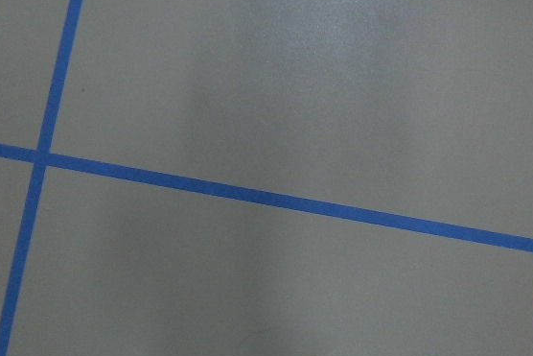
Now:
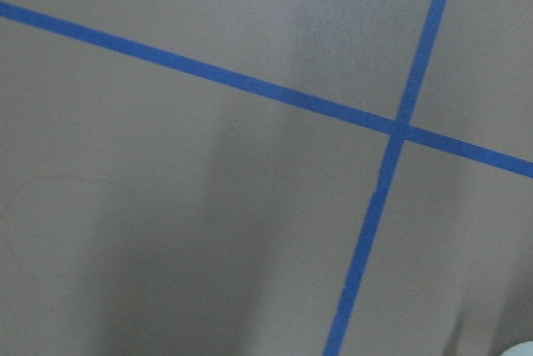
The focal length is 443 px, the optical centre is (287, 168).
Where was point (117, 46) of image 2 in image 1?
[303, 208]
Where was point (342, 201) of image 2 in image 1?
[517, 320]
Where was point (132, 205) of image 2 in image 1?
[336, 346]
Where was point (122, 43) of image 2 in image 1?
[307, 205]
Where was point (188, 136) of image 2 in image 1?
[375, 280]
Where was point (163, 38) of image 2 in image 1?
[341, 196]
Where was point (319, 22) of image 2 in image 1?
[475, 163]
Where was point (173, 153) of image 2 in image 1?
[364, 296]
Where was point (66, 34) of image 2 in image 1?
[258, 203]
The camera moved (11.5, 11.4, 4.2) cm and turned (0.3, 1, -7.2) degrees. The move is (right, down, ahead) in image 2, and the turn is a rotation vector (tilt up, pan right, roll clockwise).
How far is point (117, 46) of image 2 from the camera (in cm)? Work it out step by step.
In image 1: (303, 208)
Lens distortion: small
With the camera's turn undone = (303, 208) rotated by (-0.3, -1, 7.2) degrees = (290, 212)
Disparity in x = 290 - 117 = 173 px
Pixels from centre = 290 - 287 = 3 px
Depth = (focal length * move right - pixels from centre * move ahead) / disparity = (443 * 11.5 - 3 * 4.2) / 173 = (5094.5 - 12.6) / 173 = 5081.9 / 173 = 29.4 cm
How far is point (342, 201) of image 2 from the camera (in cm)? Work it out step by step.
In image 1: (517, 320)
Lens distortion: small
With the camera's turn undone = (517, 320) rotated by (-0.3, -1, 7.2) degrees = (487, 348)
Disparity in y = 348 - 201 = 147 px
Pixels from centre = 348 - 168 = 180 px
Depth = (focal length * move down - pixels from centre * move ahead) / disparity = (443 * 11.4 - 180 * 4.2) / 147 = (5050.2 - 756) / 147 = 4294.2 / 147 = 29.2 cm
